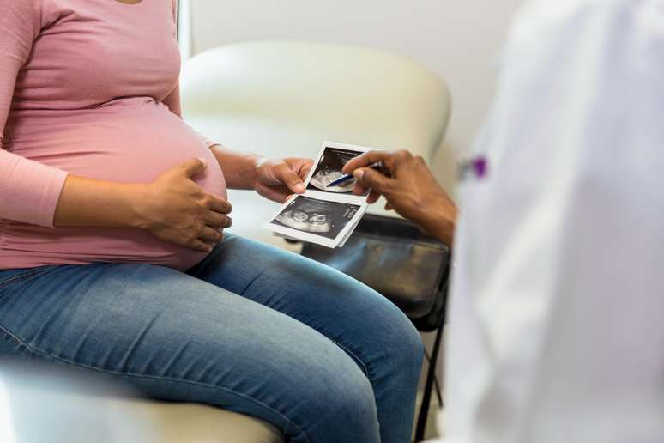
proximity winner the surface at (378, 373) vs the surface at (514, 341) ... The surface at (514, 341).
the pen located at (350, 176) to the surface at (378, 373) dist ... 0.25 m.
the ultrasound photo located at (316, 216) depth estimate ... 1.37 m.
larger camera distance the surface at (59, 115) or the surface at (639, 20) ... The surface at (59, 115).
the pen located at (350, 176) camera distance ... 1.42 m.
